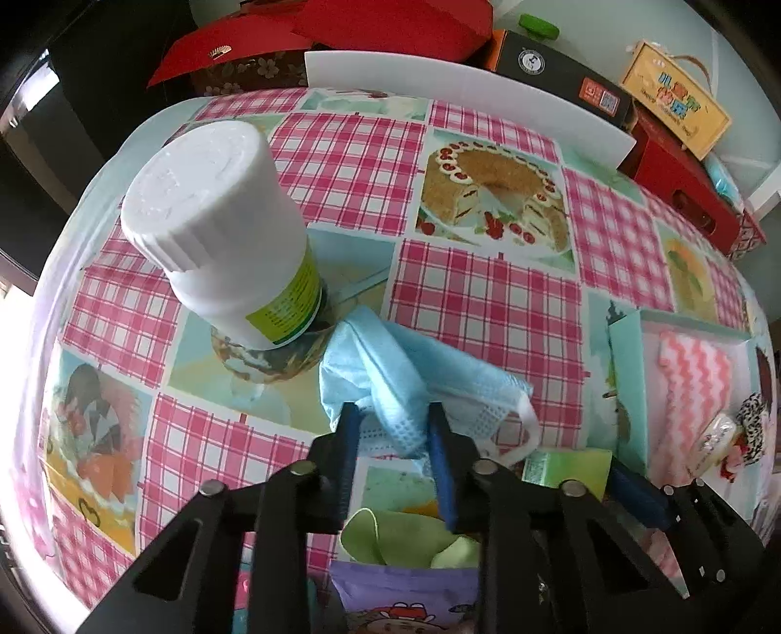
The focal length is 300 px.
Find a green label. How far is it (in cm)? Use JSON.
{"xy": [280, 320], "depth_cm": 11.7}
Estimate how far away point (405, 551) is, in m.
0.109
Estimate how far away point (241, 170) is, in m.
0.060
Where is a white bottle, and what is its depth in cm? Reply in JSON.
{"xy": [207, 210], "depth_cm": 5.7}
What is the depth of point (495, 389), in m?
0.125
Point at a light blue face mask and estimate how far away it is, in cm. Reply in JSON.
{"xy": [380, 366], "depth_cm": 11.7}
